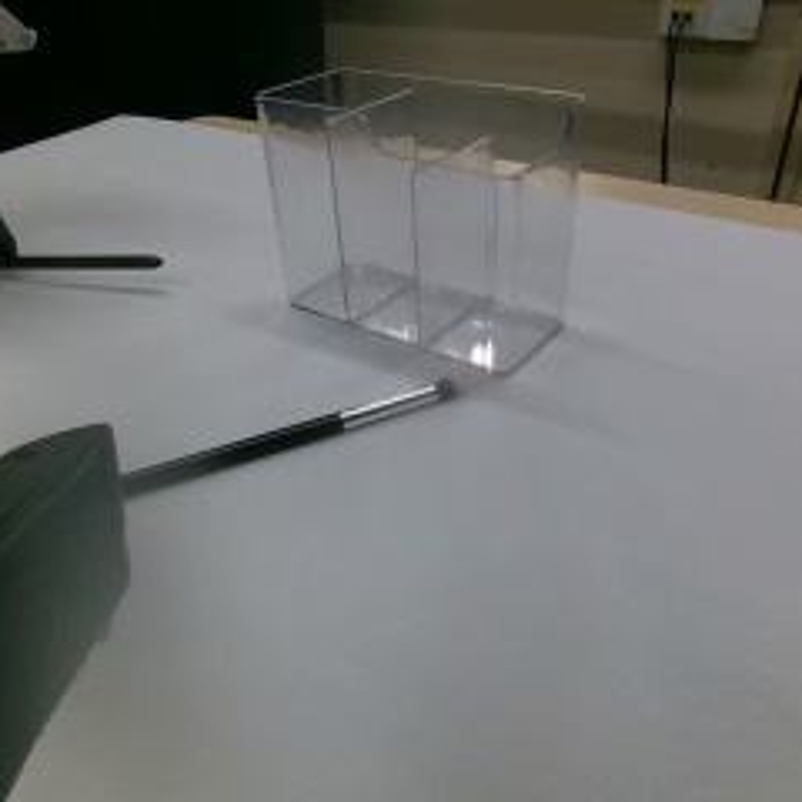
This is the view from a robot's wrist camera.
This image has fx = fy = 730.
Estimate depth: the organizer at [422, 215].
28.1 cm

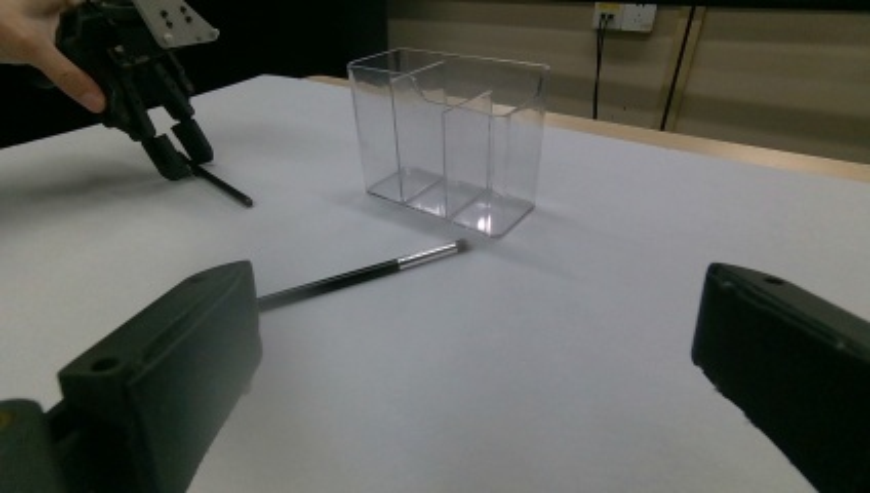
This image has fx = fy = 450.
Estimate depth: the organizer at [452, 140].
28.0 cm

